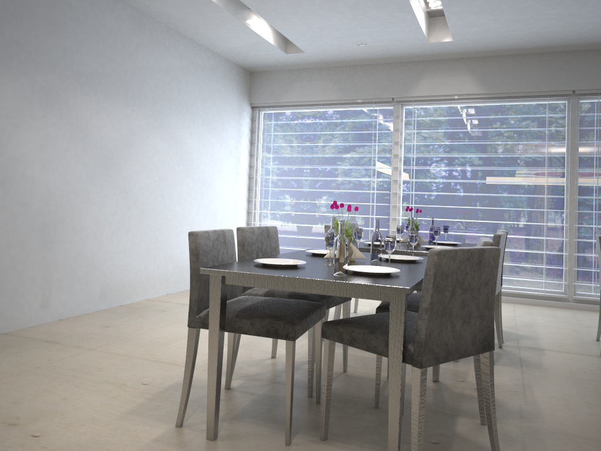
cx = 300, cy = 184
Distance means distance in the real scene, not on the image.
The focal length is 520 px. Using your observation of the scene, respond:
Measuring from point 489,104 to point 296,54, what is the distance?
2124 millimetres

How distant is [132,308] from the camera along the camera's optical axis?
4.22m

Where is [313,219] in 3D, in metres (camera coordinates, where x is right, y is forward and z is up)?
(0.15, 6.16, -0.42)

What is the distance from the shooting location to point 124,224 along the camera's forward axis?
4.33m

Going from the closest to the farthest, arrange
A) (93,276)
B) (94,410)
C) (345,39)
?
(94,410) < (93,276) < (345,39)

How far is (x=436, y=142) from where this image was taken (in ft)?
18.6

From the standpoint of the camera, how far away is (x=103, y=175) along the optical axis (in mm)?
4085

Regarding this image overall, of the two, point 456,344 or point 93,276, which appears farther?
point 93,276

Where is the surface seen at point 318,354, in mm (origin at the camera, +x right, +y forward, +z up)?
(83, 2320, -761)

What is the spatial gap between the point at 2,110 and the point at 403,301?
2846 mm

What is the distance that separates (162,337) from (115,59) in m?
2.25

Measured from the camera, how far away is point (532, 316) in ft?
14.8

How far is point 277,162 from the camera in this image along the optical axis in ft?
20.9

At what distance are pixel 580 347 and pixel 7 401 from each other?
3400 mm

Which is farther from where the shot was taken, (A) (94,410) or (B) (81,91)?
(B) (81,91)

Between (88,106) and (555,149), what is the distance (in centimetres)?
438

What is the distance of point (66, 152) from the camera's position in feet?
12.3

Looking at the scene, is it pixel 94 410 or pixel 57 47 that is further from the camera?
pixel 57 47

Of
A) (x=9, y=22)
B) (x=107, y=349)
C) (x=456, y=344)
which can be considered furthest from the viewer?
(x=9, y=22)

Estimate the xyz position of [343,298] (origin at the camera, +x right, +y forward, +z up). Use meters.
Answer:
(0.22, 2.70, -0.59)

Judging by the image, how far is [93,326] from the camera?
140 inches

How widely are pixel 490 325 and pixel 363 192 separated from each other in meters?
4.10

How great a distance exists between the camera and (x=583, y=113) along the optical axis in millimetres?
5157
